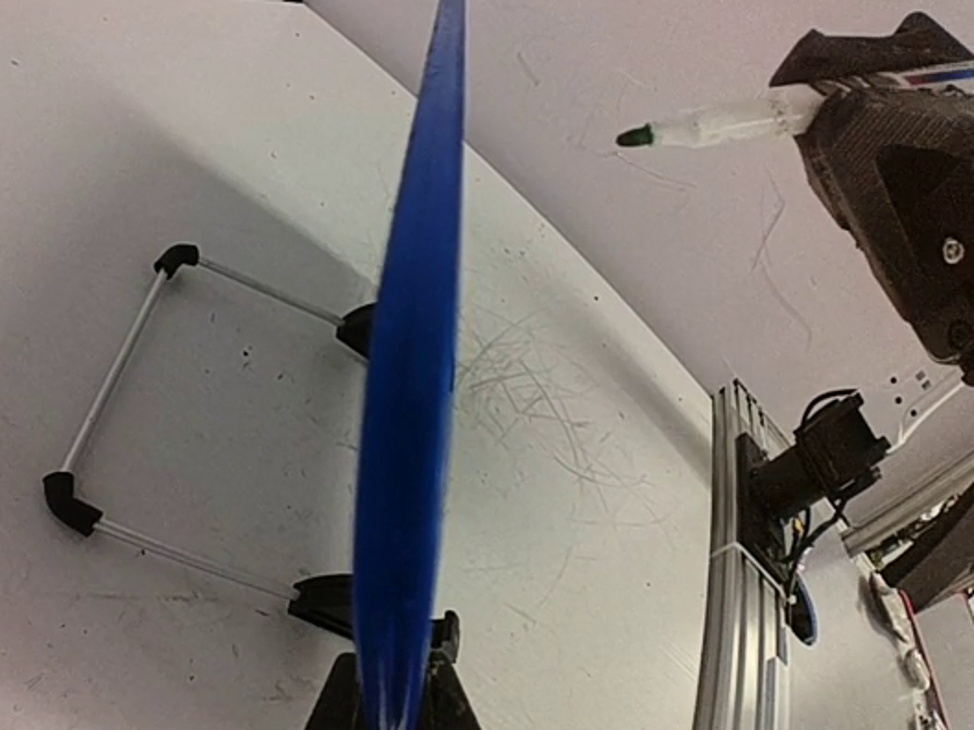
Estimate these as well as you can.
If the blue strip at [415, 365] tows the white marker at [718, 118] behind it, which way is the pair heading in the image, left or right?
Left.
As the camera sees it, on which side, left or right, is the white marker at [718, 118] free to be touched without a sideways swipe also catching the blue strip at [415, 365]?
Right.
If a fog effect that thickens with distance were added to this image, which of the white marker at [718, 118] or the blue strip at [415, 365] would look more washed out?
The white marker.
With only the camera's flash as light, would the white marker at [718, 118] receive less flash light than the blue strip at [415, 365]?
Yes.
